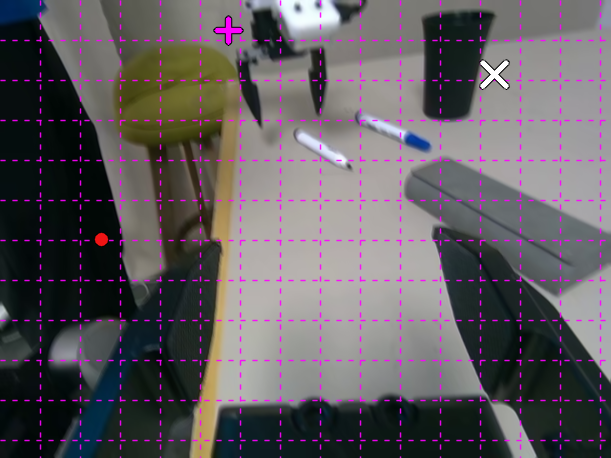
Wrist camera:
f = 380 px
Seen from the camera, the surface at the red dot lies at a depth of 0.608 m.
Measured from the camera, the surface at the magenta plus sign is 1.085 m away.
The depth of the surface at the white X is 0.639 m.
